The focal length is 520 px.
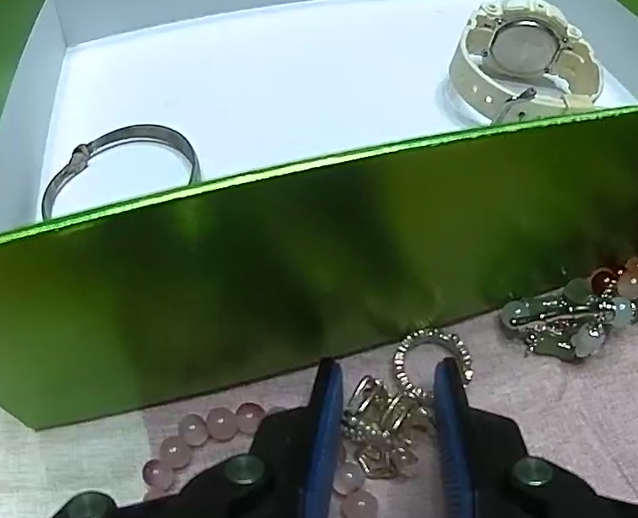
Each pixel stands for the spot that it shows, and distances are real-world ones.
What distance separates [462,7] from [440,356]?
21.1cm

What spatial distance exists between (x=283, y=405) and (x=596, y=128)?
0.330 feet

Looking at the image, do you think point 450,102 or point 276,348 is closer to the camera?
point 276,348

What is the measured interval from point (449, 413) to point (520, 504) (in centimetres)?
2.8

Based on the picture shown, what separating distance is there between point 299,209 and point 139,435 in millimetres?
82

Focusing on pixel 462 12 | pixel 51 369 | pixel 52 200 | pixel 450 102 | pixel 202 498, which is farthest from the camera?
pixel 462 12

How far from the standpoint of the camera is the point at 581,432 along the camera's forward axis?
124mm

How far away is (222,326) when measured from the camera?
108 millimetres

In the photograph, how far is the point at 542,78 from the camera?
21.0 centimetres

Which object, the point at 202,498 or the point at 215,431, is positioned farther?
the point at 215,431

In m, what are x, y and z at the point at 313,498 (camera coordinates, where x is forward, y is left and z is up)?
(0.079, 0.002, -0.039)

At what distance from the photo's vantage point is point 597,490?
0.113 metres

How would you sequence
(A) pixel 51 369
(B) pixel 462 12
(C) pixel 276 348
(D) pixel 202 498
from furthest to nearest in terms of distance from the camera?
(B) pixel 462 12, (C) pixel 276 348, (A) pixel 51 369, (D) pixel 202 498

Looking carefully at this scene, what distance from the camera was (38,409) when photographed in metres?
0.115

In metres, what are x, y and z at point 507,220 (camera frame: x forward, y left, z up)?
(0.108, -0.041, 0.008)

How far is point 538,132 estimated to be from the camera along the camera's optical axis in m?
0.086

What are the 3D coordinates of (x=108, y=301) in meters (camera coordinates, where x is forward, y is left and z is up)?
(0.090, 0.039, -0.008)

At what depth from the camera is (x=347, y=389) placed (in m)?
0.134

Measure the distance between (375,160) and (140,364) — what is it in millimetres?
69

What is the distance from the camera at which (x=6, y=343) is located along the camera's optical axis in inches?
3.57

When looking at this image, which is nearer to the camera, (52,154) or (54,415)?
(54,415)

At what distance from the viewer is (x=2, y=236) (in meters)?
0.072

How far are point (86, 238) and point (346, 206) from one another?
44mm
